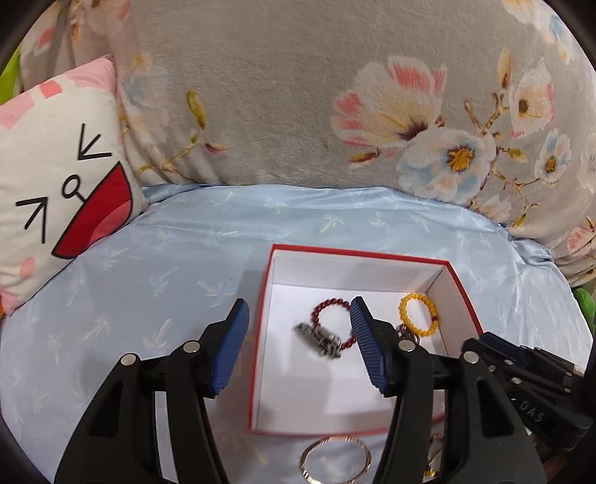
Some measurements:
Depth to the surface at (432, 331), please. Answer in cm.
23.8 cm.

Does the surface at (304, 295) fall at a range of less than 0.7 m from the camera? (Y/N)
Y.

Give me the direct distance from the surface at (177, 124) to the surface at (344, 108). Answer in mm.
280 mm.

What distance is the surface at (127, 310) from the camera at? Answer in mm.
210 mm.

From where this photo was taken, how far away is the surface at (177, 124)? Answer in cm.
32.0 cm.

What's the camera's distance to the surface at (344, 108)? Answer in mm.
302 mm.

